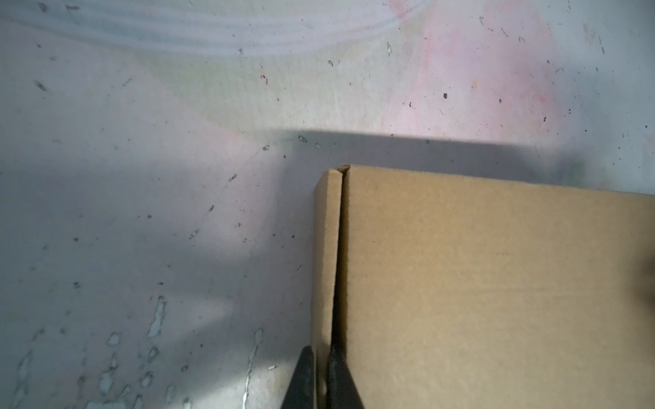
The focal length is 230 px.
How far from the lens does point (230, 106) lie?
0.117 m

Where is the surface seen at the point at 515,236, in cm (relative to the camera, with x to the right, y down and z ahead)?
(10.1, 0.6, 11.8)

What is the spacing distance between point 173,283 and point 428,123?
0.603 feet

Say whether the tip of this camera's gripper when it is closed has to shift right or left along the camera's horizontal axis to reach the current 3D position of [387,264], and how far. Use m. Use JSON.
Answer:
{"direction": "right", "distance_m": 0.030}

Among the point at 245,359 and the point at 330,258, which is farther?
the point at 245,359

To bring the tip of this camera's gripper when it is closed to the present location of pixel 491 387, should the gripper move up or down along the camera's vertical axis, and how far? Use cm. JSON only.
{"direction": "down", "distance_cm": 2.1}

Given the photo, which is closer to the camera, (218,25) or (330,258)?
(330,258)

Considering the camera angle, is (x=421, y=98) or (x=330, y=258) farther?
(x=421, y=98)

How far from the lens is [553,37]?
236mm

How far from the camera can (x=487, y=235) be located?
11.4cm

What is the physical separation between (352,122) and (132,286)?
13.9cm

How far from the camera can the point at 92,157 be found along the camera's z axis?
3.78 inches

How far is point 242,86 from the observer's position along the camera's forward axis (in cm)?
11.9

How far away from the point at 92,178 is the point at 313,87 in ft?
0.372

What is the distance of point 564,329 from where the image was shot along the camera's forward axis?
0.121 meters

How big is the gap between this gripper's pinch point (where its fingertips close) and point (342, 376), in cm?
2.2

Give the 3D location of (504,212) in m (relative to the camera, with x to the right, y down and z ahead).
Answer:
(0.095, -0.005, 0.117)

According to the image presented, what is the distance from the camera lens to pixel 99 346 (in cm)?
9.4

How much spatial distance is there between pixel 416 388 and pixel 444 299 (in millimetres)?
37

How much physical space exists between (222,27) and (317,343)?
0.484ft

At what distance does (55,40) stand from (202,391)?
0.500ft

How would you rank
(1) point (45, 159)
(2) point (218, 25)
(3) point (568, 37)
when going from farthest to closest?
1. (3) point (568, 37)
2. (2) point (218, 25)
3. (1) point (45, 159)

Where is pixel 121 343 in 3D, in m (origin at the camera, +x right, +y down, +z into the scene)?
(-0.084, 0.047, 0.097)

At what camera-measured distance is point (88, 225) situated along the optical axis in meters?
0.095

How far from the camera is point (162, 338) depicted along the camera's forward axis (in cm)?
10.2

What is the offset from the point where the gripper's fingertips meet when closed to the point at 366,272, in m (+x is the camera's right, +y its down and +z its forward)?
(0.020, -0.032, 0.000)

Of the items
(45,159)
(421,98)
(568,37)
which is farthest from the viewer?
(568,37)
